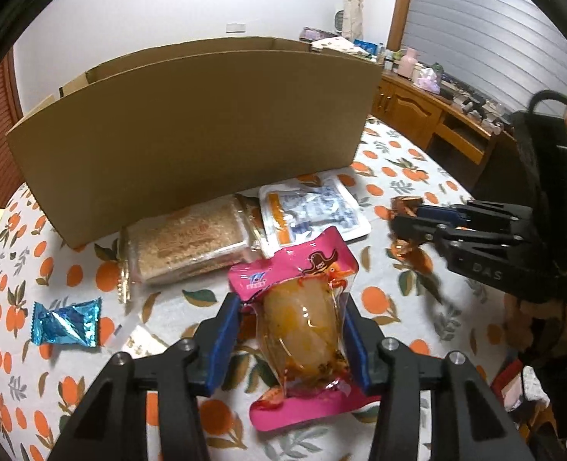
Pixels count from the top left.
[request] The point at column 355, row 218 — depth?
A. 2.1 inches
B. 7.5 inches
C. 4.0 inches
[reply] B. 7.5 inches
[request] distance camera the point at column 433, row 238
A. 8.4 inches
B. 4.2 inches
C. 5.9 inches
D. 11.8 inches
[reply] C. 5.9 inches
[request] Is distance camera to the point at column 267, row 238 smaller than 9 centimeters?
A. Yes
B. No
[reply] B. No
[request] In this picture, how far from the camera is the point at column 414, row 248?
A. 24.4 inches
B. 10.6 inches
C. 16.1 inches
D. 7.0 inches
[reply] D. 7.0 inches
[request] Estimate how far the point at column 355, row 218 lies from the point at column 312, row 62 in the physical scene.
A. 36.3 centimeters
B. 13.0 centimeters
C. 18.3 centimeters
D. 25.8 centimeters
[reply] B. 13.0 centimeters
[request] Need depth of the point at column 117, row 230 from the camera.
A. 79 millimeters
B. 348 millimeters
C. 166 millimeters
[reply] C. 166 millimeters
